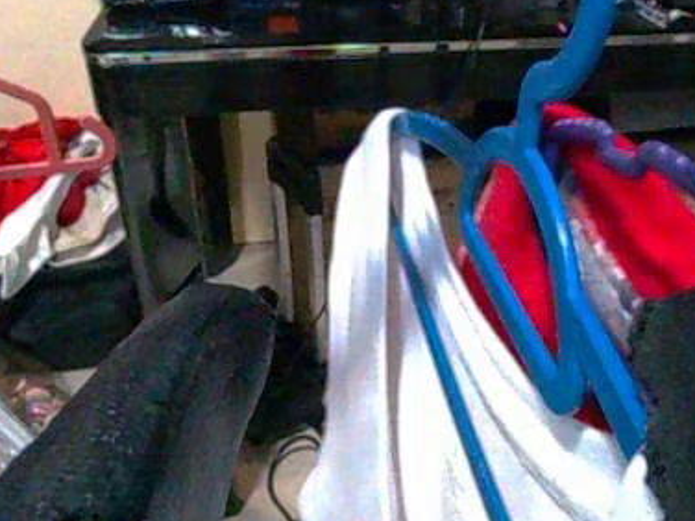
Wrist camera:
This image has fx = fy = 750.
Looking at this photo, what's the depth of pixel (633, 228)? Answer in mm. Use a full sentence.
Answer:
In this image, the depth of pixel (633, 228) is roughly 186 millimeters.
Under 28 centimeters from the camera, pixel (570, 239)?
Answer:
yes
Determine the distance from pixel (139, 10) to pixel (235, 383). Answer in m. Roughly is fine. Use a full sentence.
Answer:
The 3D distance between pixel (139, 10) and pixel (235, 383) comes to 0.91 meters.
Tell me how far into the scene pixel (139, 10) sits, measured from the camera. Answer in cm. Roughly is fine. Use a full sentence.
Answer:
From where the picture was taken, pixel (139, 10) is about 90 centimeters away.
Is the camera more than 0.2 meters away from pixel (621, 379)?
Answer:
no
